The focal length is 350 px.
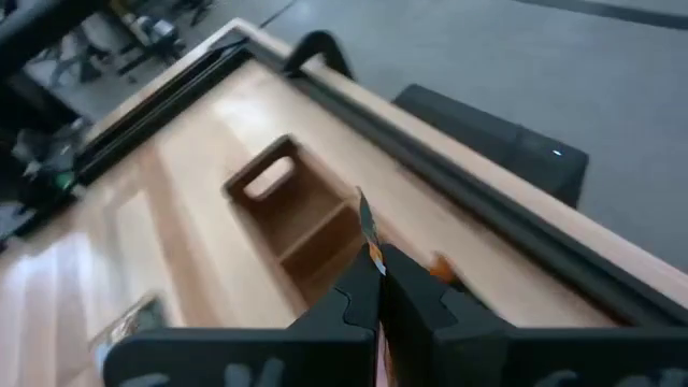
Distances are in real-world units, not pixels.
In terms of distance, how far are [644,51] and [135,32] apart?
3527mm

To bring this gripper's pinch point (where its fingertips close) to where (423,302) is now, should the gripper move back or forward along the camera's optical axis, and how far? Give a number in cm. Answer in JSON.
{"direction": "back", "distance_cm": 4.2}

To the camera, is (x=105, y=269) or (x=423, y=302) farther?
(x=105, y=269)

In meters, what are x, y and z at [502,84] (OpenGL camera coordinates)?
(0.661, 0.465, -1.452)

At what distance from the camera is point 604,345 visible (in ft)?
0.115

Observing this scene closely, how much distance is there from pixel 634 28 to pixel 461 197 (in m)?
1.668

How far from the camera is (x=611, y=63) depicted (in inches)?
51.31

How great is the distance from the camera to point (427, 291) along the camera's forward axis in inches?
2.84

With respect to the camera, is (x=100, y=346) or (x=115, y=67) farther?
(x=115, y=67)

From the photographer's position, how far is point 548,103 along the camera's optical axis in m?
1.303

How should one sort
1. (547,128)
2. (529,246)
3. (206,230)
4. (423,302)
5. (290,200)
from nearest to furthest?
(423,302), (529,246), (290,200), (206,230), (547,128)

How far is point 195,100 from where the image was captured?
20.46 inches

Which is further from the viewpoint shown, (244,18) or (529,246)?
(244,18)

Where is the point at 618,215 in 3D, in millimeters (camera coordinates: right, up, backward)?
(781, -57, -984)

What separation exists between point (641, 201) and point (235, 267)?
1163mm

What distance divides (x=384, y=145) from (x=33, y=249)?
0.478 metres

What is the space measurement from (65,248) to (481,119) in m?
0.745

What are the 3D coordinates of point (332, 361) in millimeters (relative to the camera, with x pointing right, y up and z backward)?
(-1, -17, -36)

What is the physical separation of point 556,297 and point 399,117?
0.630ft

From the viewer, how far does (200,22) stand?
3310 mm

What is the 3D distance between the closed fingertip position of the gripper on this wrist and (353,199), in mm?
128

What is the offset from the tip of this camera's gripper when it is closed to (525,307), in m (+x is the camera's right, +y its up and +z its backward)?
(0.096, -0.048, -0.096)

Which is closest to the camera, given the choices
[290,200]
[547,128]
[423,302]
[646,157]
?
[423,302]

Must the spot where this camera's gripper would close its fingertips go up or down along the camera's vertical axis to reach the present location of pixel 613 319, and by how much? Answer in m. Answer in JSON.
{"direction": "down", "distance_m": 0.049}

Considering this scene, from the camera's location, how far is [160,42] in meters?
3.074

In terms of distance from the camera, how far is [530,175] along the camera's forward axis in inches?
24.51

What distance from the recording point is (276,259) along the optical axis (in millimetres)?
233
